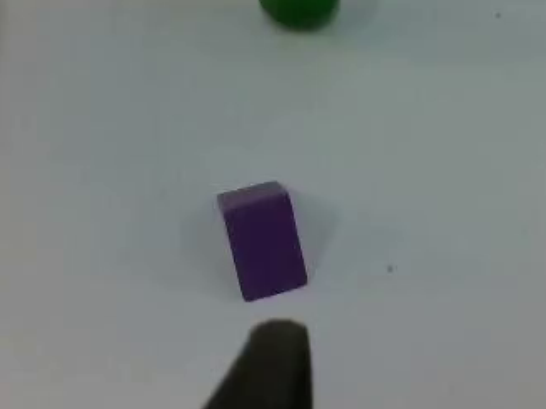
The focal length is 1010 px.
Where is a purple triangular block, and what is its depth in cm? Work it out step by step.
Location: (266, 241)
Opposite edges: (230, 249), (298, 230)
Size in pixels = sqrt((298 - 230)^2 + (249 - 230)^2) = 71 px
True size ≈ 2.9 cm
Depth = focal length * true size / size in pixels = 1010 * 2.9 / 71 = 41.3 cm
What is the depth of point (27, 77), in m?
0.518
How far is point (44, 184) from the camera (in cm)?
47.4
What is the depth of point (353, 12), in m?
0.546
